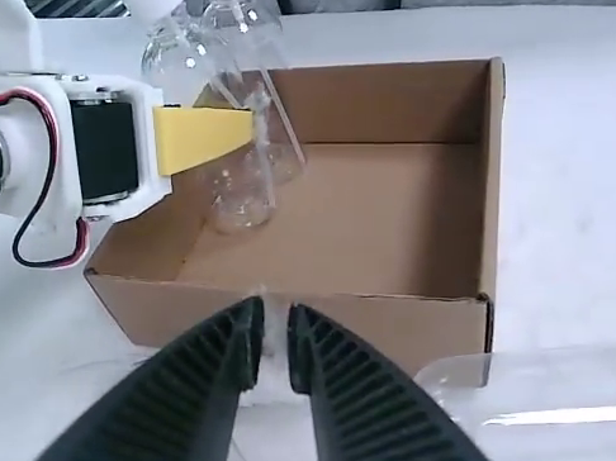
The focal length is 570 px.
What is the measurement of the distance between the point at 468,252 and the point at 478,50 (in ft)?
0.723

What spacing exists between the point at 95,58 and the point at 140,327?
37.3cm

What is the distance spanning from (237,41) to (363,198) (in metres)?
0.109

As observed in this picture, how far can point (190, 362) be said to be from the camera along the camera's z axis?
109 mm

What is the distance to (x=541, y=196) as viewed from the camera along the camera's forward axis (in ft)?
1.005

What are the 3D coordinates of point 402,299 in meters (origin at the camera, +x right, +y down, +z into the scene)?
(0.033, 0.024, 0.197)

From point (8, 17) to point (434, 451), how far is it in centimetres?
17.9

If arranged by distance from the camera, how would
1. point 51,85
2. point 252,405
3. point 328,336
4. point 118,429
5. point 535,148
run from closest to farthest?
point 118,429
point 328,336
point 51,85
point 252,405
point 535,148

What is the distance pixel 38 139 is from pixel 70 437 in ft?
0.375

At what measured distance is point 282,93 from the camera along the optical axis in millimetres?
331

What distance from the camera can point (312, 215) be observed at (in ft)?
1.051

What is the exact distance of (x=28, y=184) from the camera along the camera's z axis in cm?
17.7

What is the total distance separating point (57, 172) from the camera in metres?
0.173

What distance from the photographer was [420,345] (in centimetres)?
21.6

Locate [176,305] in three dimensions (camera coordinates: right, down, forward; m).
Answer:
(-0.053, 0.030, 0.230)

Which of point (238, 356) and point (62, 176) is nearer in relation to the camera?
point (238, 356)

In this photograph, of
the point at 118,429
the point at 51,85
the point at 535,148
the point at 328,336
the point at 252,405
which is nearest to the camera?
the point at 118,429

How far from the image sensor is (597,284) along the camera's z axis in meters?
0.258

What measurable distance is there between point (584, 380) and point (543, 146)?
16.0 cm

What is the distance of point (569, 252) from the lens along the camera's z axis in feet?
0.899

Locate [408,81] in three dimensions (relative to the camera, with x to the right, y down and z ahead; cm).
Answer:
(5.5, -8.1, 31.3)

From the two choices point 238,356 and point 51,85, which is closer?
point 238,356

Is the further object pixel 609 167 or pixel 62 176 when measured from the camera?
pixel 609 167
